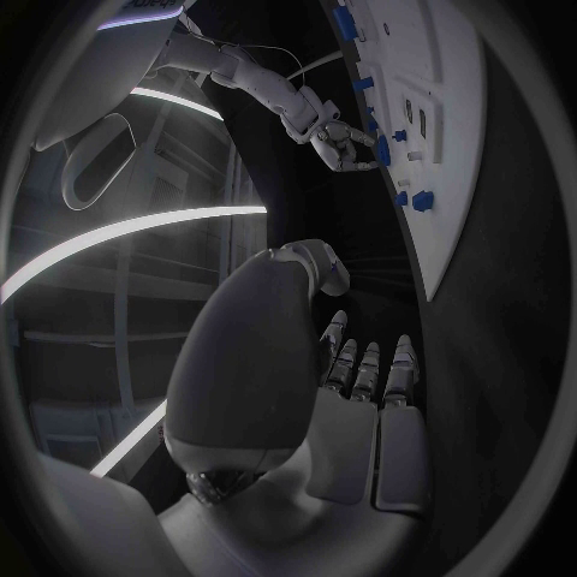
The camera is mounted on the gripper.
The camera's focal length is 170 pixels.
viewer distance to point 183,241	6.5 ft
viewer distance to point 186,245	6.7 ft
viewer distance to point 402,202	0.8 ft
viewer distance to point 154,250	5.4 ft
